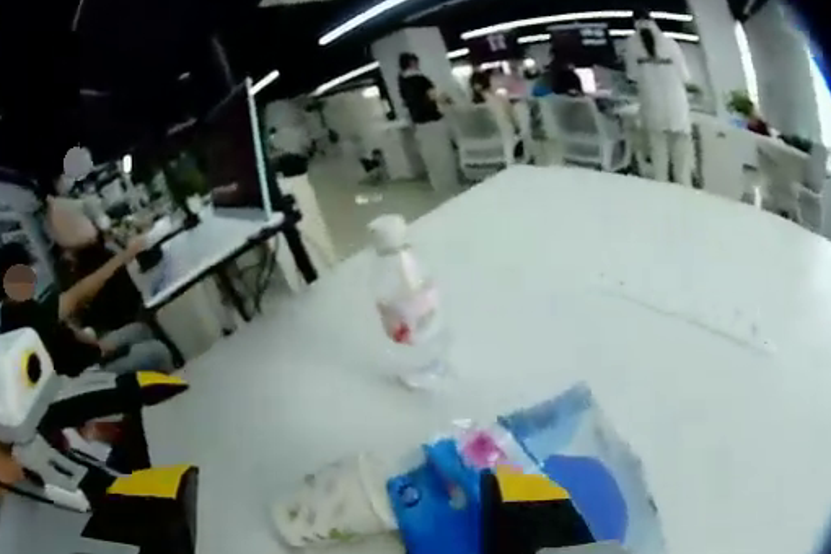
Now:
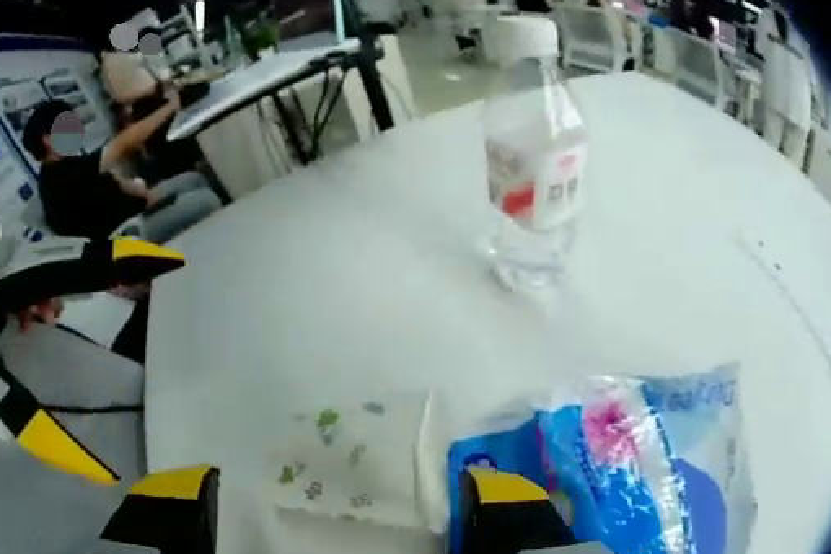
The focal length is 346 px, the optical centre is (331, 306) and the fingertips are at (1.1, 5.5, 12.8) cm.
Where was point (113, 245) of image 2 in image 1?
[137, 377]
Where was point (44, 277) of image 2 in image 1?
[90, 402]
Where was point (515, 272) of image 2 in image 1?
[411, 375]
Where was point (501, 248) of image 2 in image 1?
[398, 362]
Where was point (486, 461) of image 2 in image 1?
[411, 488]
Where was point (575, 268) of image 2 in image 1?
[455, 357]
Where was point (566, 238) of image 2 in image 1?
[442, 342]
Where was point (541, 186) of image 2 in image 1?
[411, 319]
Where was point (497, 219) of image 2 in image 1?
[392, 345]
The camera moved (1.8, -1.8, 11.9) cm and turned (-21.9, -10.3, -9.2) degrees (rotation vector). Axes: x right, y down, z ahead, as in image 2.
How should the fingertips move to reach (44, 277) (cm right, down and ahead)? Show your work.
In image 1: (90, 402)
Lens distortion: too large to triangulate
Depth ≈ 16.0 cm
Right of the camera ≈ -17.9 cm
Down from the camera ≈ -1.8 cm
Offset = (right, down, depth) - fingertips = (-17.9, -1.8, 16.0) - (1.1, 5.5, 12.8) = (-19.0, -7.3, 3.2) cm
Between the fingers? no
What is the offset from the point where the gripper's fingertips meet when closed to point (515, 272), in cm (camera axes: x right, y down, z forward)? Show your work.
In image 1: (411, 375)
Lens distortion: too large to triangulate
Depth ≈ 21.0 cm
Right of the camera ≈ 12.5 cm
Down from the camera ≈ -2.3 cm
Offset = (right, down, depth) - fingertips = (12.5, -2.3, 21.0) - (1.1, 5.5, 12.8) = (11.4, -7.8, 8.2) cm
Between the fingers? no
